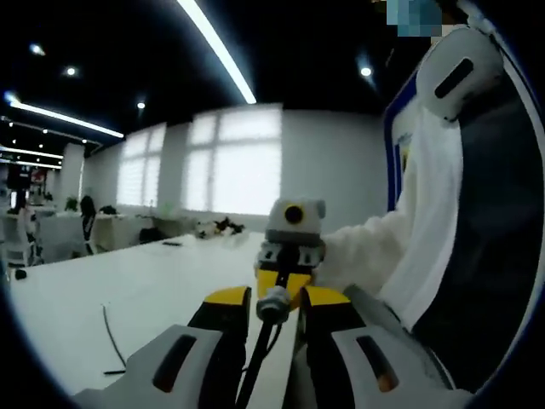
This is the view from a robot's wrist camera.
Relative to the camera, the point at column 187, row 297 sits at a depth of 55.2 cm.
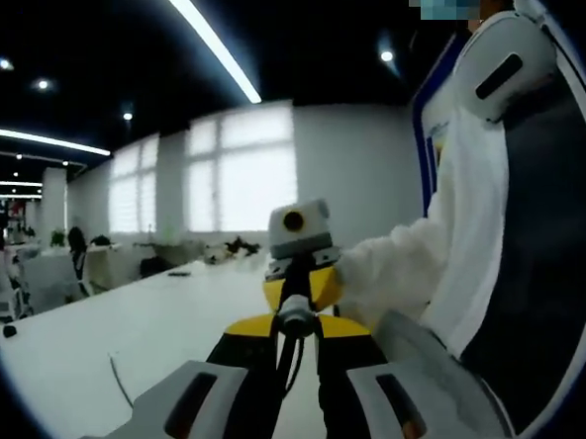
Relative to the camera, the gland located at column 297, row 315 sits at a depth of 10.4 cm.
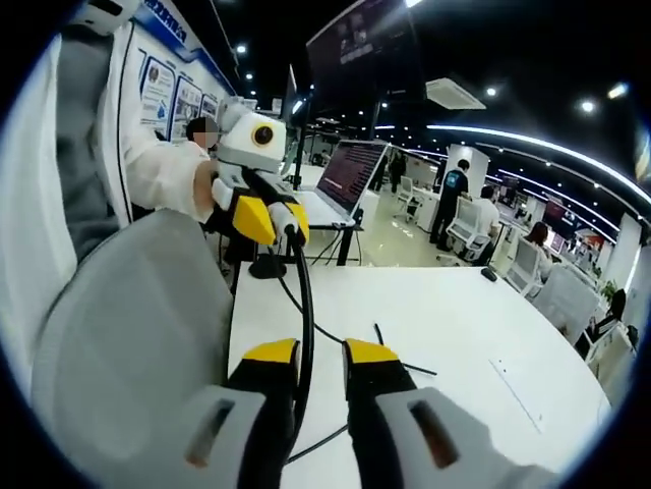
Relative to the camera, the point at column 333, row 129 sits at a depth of 440.0 cm.
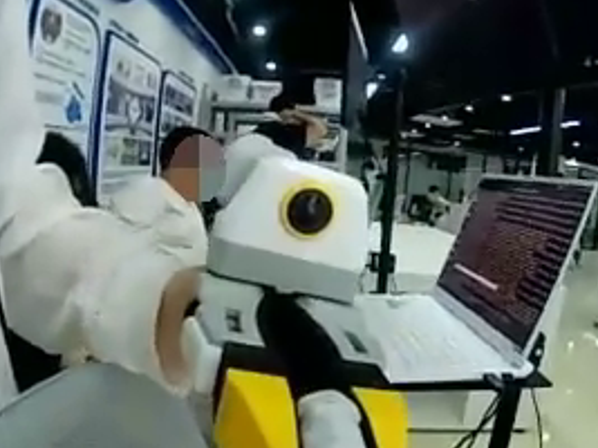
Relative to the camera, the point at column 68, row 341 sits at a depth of 30.3 cm.
